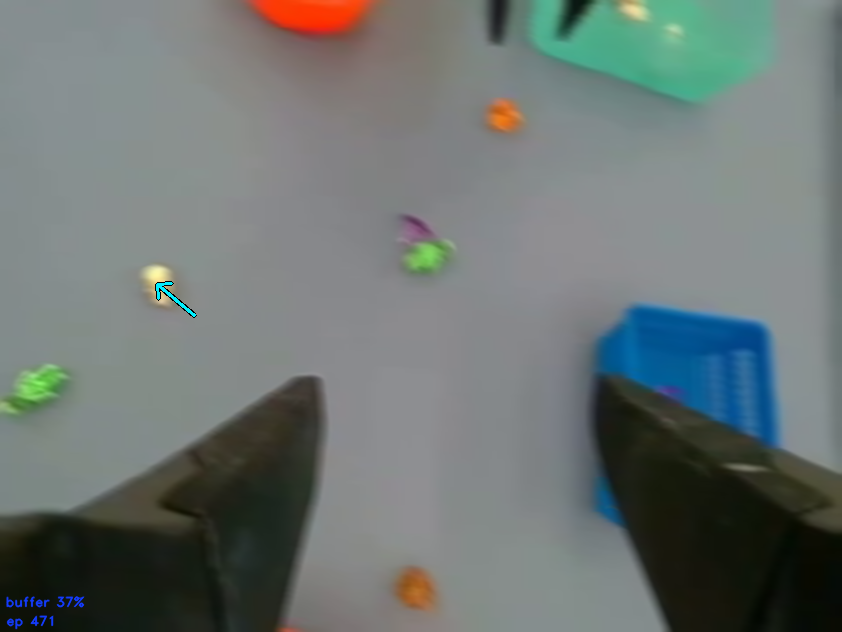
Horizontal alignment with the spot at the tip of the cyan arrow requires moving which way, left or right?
left

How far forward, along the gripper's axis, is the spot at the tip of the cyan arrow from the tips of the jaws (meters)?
0.237

